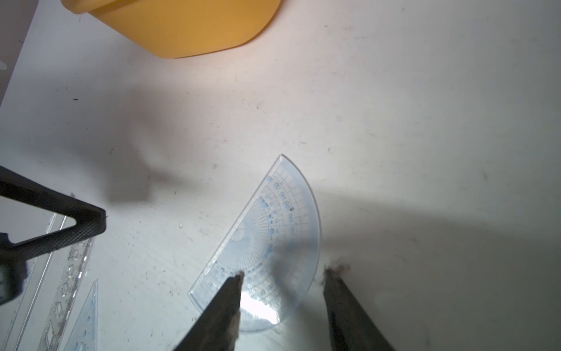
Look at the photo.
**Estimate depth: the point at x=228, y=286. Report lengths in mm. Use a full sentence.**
Seen from the camera, the point at x=228, y=286 lies at a depth of 84mm.

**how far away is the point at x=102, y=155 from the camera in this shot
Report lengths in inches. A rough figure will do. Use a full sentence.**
The range from the camera to the point at x=102, y=155 is 8in.

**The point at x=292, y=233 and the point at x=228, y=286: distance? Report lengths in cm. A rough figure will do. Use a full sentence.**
A straight line from the point at x=292, y=233 to the point at x=228, y=286 would be 4cm long.

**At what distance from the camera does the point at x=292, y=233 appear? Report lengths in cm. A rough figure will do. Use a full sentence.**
Relative to the camera, the point at x=292, y=233 sits at a depth of 11cm.

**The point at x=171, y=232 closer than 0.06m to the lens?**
Nope

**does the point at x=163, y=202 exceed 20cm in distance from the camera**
Nope

